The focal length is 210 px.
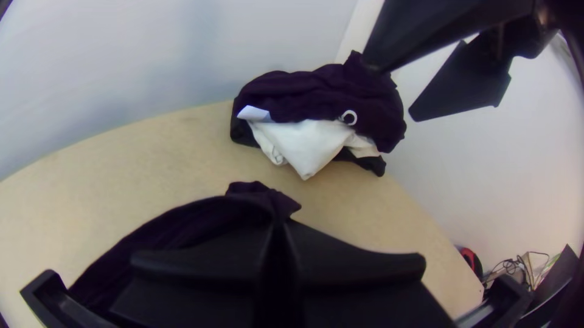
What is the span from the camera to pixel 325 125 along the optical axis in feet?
0.975

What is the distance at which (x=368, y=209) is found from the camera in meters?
0.330

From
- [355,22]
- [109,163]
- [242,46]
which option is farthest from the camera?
[355,22]

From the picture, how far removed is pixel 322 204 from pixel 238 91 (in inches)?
15.26

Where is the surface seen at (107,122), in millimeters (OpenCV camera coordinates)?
(-353, -95, 325)

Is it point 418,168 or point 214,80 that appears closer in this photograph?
point 214,80

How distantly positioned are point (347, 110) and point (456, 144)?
2.184 ft

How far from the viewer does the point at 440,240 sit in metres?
0.321

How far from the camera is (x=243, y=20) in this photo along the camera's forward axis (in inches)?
15.42

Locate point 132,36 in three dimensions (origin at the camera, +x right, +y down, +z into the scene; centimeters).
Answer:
(-26.4, -24.0, 25.8)

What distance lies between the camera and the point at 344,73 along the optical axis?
1.126 ft

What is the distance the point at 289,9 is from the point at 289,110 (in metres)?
0.368

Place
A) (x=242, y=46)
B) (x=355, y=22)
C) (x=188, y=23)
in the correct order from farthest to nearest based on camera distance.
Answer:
1. (x=355, y=22)
2. (x=242, y=46)
3. (x=188, y=23)

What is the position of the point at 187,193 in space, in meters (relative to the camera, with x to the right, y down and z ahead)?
(-0.122, 0.035, 0.267)

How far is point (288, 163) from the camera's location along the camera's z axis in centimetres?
35.9

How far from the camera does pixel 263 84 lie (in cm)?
29.6

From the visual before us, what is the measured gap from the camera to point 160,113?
0.412 metres

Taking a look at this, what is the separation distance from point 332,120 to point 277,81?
10.4 cm

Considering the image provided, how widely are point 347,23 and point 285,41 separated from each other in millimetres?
313

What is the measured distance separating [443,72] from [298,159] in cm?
22.2

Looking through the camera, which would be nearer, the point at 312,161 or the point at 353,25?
the point at 312,161

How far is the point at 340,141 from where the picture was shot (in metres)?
0.299

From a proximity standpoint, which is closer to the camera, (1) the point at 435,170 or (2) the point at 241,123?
(2) the point at 241,123
